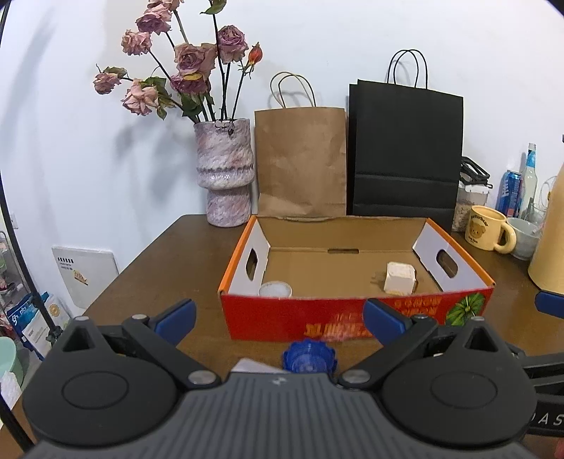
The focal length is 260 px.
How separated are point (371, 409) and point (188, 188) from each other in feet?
2.386

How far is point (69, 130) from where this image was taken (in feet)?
2.096

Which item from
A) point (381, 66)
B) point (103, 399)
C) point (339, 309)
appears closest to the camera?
point (103, 399)

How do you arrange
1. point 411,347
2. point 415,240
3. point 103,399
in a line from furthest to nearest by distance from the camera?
1. point 415,240
2. point 411,347
3. point 103,399

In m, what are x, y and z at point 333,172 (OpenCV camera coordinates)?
(0.118, -0.141, 0.566)

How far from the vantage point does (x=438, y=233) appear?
400 mm

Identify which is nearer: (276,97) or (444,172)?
(444,172)

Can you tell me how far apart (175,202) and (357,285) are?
0.562 metres

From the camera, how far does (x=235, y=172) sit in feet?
1.797

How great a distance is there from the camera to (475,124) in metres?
0.527

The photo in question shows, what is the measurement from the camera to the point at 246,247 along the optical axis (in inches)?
14.71

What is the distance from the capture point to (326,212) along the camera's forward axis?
1.944ft

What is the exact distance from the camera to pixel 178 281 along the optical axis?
0.405m

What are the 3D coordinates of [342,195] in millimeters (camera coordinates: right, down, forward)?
(140, -91, 581)

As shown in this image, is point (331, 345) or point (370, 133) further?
point (370, 133)

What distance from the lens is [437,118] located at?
449 mm

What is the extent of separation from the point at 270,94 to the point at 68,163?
0.749 m

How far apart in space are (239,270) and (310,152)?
0.346m

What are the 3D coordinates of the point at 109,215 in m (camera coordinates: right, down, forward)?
(-0.582, -0.068, 0.763)

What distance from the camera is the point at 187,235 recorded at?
0.571 metres

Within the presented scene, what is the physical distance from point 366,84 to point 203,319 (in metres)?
0.515

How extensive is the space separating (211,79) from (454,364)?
0.699m

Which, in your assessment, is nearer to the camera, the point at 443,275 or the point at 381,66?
the point at 443,275
